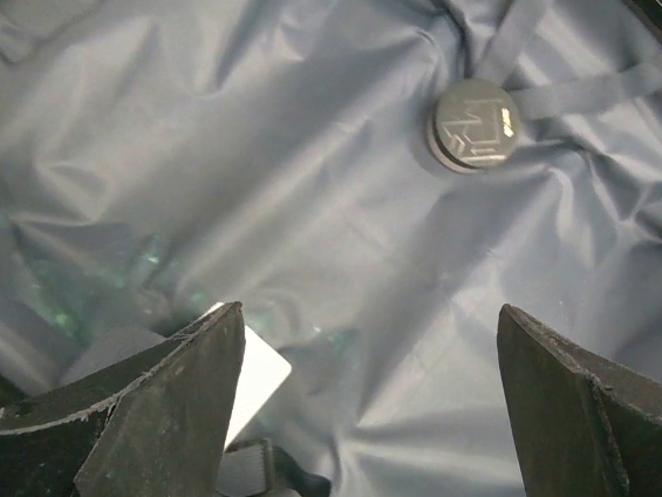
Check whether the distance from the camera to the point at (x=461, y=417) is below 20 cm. no
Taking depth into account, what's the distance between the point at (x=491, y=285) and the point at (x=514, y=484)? 12.2 cm
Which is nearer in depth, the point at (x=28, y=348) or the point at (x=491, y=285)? the point at (x=28, y=348)
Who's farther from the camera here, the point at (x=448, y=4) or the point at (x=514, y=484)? the point at (x=448, y=4)
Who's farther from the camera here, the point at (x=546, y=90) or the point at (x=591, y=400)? the point at (x=546, y=90)
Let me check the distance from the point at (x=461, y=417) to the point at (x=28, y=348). 22.6 cm
